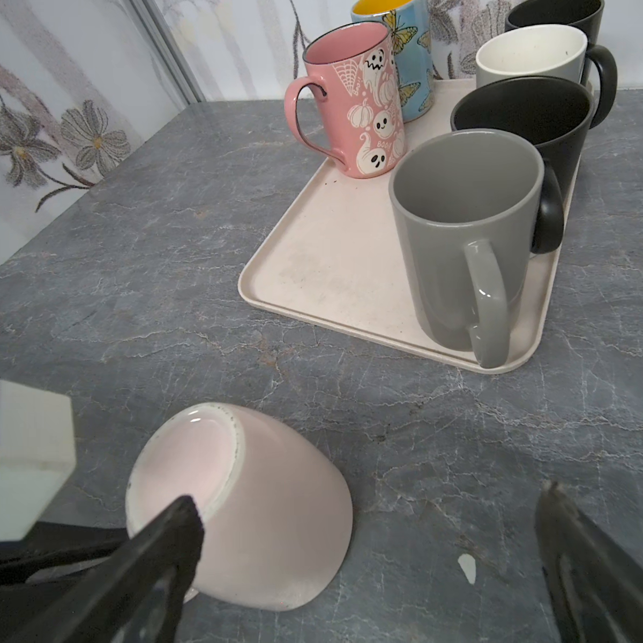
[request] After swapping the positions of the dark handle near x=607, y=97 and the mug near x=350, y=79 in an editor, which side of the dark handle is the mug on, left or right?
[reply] right
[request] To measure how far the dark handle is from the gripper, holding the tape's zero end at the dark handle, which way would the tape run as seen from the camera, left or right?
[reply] left
